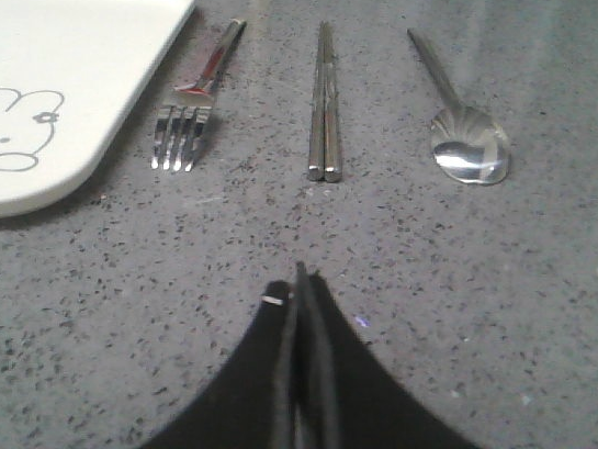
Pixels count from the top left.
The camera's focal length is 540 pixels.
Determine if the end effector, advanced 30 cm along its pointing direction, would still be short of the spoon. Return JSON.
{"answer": false}
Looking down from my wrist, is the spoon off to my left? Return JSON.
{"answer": false}
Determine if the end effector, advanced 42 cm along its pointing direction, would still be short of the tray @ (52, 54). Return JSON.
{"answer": false}
